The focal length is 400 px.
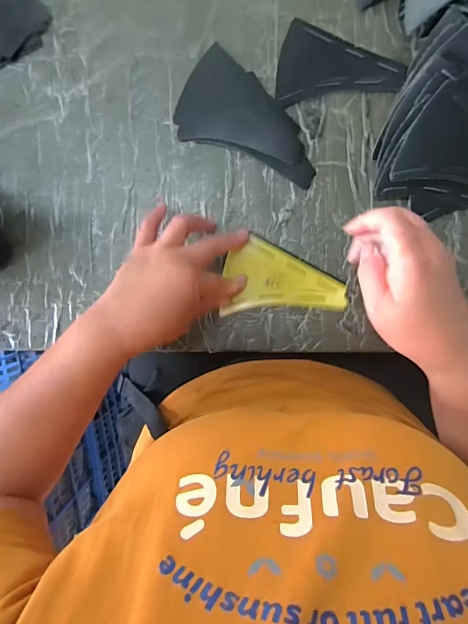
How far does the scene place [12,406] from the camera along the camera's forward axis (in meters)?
0.318

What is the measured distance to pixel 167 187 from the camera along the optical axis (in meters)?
0.414

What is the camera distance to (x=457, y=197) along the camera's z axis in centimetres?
37.6

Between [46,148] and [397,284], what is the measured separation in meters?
0.374

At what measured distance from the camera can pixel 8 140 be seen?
426 millimetres

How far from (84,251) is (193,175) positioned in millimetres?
140

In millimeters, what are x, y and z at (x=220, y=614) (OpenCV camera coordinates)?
(-7, 150, 197)

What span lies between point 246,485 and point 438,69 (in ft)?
1.244

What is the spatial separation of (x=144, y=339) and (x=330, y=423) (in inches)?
6.52

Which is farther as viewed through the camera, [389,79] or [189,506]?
[389,79]

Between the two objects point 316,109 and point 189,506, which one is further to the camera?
point 316,109

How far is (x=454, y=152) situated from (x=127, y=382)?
1.437ft

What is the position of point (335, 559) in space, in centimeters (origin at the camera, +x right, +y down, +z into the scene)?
(5.4, 13.3, 21.4)

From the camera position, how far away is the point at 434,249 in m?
0.279

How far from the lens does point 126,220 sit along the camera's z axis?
418 mm

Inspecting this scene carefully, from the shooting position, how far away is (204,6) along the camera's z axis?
39.7 cm

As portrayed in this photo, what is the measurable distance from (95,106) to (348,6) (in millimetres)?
269

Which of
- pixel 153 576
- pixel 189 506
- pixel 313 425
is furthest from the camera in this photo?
pixel 313 425

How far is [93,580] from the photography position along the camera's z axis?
22.0 centimetres

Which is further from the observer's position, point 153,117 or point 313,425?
point 153,117

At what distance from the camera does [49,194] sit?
1.389ft

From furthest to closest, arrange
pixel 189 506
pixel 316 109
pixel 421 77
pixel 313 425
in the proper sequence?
pixel 316 109 → pixel 421 77 → pixel 313 425 → pixel 189 506

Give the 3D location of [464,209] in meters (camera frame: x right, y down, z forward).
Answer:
(0.224, -0.100, 0.387)
